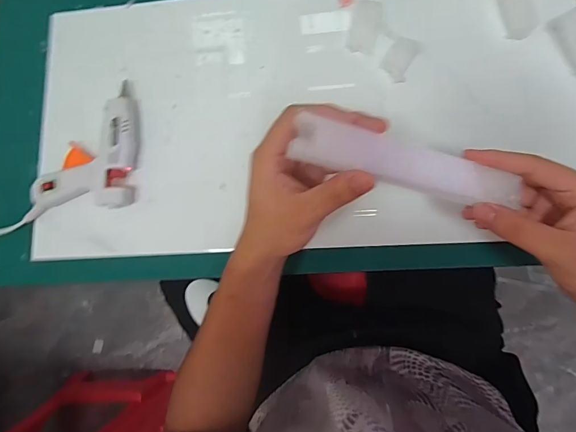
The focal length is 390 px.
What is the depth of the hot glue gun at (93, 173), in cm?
43.7
